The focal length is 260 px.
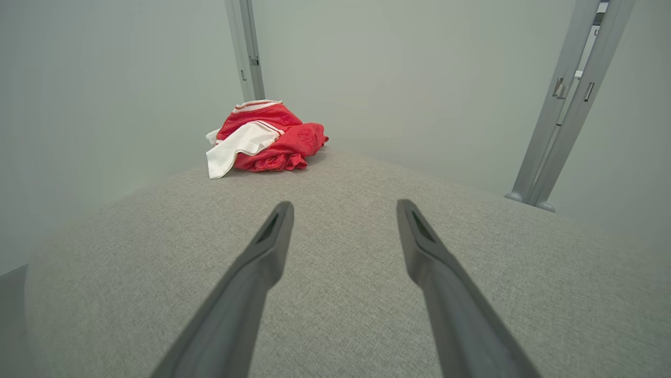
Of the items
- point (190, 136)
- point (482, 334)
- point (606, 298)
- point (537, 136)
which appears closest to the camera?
point (482, 334)

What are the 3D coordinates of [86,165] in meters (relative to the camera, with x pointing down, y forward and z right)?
(-0.063, 0.698, -0.696)

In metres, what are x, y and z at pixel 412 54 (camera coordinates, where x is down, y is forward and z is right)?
(-0.337, 0.653, 0.197)

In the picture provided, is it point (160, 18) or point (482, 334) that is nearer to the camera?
point (482, 334)

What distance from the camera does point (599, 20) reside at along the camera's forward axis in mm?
423

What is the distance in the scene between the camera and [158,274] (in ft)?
0.866

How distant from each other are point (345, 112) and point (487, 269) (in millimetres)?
710

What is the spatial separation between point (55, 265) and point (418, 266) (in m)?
0.427

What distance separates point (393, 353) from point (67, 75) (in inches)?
36.69

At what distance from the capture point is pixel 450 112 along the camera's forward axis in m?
0.650

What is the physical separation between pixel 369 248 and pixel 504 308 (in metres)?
0.126

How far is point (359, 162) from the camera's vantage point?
481 millimetres

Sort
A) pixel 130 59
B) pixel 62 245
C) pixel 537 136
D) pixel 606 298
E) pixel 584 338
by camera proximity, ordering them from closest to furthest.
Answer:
pixel 584 338
pixel 606 298
pixel 62 245
pixel 537 136
pixel 130 59

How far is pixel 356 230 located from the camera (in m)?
0.298

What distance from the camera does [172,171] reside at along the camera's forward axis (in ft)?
2.868

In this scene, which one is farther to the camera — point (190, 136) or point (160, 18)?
point (190, 136)

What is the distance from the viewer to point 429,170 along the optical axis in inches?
29.31

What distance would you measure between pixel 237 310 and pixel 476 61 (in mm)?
685

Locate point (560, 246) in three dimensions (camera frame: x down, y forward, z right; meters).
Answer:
(0.064, 0.275, 0.246)

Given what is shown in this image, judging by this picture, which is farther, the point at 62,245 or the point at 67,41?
the point at 67,41

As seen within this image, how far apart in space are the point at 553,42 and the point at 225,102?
95.1 centimetres

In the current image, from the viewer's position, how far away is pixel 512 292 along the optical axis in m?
0.222

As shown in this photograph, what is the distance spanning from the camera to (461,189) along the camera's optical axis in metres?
0.388
